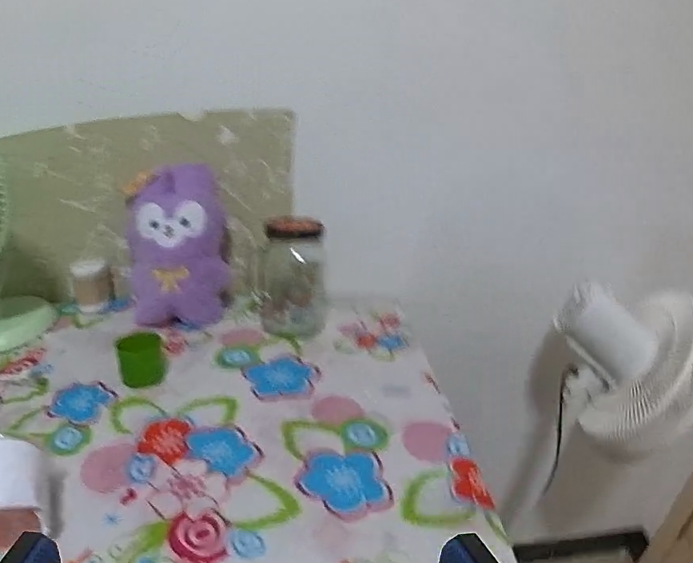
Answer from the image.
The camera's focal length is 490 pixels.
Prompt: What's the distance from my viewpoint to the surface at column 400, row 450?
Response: about 42.6 centimeters

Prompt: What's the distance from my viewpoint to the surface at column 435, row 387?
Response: about 53.9 centimeters

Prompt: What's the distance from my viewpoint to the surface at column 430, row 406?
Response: about 50.0 centimeters

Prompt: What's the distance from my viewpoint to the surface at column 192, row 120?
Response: about 65.2 centimeters

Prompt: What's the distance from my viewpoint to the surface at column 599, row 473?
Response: about 101.9 centimeters

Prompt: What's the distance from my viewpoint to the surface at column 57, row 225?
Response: about 66.1 centimeters

